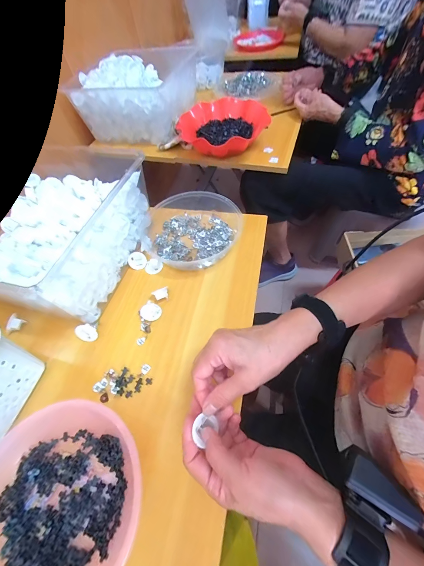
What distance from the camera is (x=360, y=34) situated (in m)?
0.913

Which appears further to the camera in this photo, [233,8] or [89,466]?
[233,8]

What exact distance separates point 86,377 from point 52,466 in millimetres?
105

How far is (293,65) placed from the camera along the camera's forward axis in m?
1.037

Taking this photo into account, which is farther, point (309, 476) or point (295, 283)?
point (295, 283)

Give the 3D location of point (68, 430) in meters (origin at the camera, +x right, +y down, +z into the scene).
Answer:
(-0.185, 0.191, 0.320)

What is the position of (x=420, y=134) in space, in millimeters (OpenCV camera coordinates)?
(450, -319, 534)

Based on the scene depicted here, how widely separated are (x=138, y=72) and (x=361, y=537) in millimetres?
1044

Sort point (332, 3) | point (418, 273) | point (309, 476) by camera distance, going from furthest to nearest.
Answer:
point (332, 3) → point (418, 273) → point (309, 476)

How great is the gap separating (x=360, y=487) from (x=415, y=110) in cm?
68.9

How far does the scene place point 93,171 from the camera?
665 millimetres

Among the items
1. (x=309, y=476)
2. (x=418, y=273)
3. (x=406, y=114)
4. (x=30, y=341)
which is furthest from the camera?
(x=406, y=114)

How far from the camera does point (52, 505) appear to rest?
28.0cm

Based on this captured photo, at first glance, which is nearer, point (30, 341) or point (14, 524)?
point (14, 524)

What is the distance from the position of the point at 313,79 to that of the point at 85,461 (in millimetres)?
1034

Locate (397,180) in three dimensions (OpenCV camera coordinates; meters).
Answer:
(0.471, -0.260, 0.628)

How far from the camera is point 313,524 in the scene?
0.683 feet

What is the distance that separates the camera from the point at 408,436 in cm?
23.3

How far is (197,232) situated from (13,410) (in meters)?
0.390

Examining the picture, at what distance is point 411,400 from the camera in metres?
0.228

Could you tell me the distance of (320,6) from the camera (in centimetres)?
96.4

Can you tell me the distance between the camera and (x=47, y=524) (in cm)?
26.9

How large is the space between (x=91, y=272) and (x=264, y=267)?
2.232 ft
